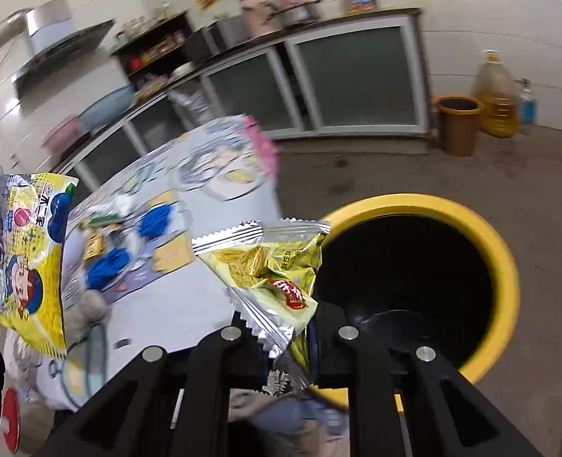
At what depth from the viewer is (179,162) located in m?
0.589

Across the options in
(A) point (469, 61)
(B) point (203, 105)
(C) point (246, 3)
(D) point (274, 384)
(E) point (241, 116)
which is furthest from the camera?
(B) point (203, 105)

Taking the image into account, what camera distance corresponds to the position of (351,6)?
3.417 feet

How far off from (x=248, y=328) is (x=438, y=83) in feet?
5.815

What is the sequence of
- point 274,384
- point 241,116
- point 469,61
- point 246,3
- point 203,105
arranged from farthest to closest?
1. point 203,105
2. point 246,3
3. point 469,61
4. point 241,116
5. point 274,384

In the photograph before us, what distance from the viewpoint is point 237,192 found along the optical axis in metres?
0.407

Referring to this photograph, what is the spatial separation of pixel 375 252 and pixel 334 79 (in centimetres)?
104.0

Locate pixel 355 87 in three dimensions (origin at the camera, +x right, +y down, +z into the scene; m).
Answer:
(0.352, -0.672, 1.052)

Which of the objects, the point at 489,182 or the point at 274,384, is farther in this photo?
the point at 489,182

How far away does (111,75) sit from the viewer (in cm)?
165.5

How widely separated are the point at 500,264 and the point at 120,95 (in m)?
2.153

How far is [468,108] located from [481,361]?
1.345m

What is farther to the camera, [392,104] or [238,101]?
[238,101]

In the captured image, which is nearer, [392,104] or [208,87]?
[392,104]

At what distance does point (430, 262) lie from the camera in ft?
1.049

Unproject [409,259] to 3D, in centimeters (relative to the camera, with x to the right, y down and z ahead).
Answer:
(19.5, 4.9, 35.3)

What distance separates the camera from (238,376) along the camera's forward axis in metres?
0.066

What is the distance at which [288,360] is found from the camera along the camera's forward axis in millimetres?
82

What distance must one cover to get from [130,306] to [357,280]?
330mm

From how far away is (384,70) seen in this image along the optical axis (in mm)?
912

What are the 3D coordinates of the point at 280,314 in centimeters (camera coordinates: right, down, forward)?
(0.0, 2.9, 8.3)

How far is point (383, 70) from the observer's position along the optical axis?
0.913 metres

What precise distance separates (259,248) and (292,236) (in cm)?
1.6
